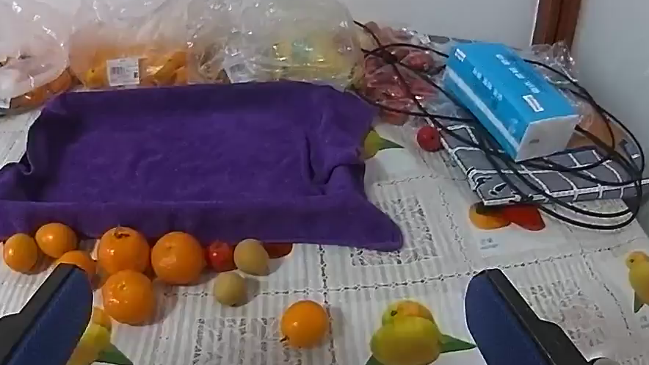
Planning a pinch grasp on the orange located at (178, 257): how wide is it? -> Approximately 4.2cm
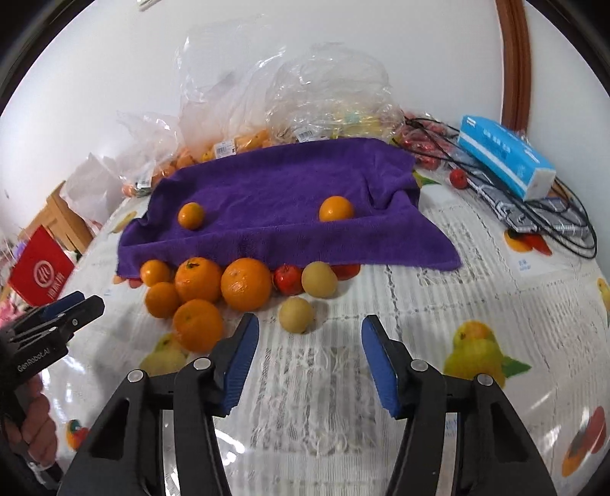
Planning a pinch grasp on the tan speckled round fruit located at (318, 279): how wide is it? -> Approximately 2.7cm
